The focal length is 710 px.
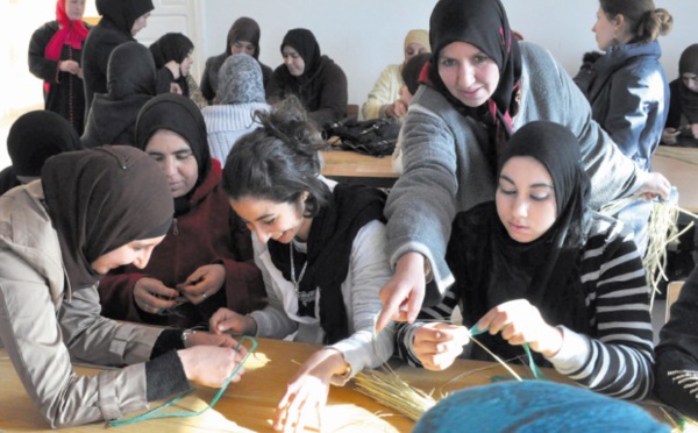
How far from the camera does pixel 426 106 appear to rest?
6.60 ft

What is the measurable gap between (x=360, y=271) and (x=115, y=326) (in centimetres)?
68

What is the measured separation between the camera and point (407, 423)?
4.97ft

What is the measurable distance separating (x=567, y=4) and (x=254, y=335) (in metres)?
5.35

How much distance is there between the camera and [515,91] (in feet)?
6.63

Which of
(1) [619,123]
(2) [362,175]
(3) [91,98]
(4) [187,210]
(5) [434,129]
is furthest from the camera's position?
(3) [91,98]

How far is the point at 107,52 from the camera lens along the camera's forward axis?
4586 millimetres

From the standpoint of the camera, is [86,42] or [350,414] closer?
[350,414]

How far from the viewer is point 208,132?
3.66 meters

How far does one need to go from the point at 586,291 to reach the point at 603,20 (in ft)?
7.36

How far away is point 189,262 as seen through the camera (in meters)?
2.43

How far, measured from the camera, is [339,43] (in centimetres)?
707

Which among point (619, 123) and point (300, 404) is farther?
point (619, 123)

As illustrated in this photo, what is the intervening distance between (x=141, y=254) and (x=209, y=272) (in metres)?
0.55

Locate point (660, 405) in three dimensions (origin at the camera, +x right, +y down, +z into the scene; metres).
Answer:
(0.70, 0.42, 1.58)

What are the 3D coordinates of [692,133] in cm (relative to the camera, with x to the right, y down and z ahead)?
(261, -63, 536)

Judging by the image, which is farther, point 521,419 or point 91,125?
point 91,125

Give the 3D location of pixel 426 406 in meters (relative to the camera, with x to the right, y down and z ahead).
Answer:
(0.17, 0.41, 1.54)

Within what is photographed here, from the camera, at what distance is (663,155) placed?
4520mm

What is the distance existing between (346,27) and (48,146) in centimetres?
478

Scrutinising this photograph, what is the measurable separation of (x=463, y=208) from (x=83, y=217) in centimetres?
107

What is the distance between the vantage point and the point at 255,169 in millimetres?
1843

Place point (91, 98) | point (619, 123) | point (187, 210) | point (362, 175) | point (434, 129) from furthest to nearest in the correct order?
point (91, 98), point (362, 175), point (619, 123), point (187, 210), point (434, 129)
